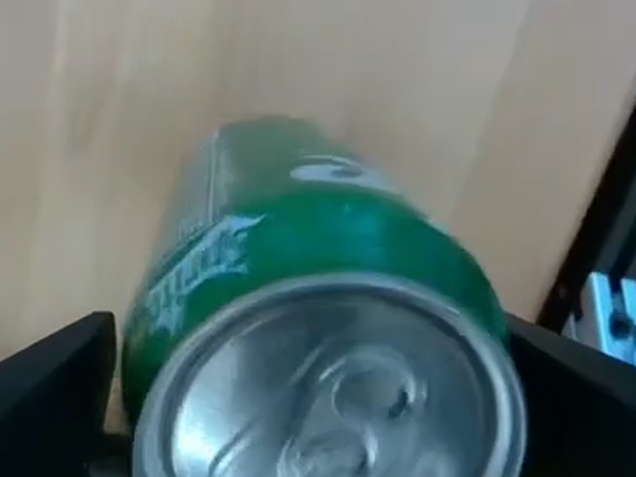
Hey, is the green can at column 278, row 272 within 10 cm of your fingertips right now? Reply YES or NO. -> YES
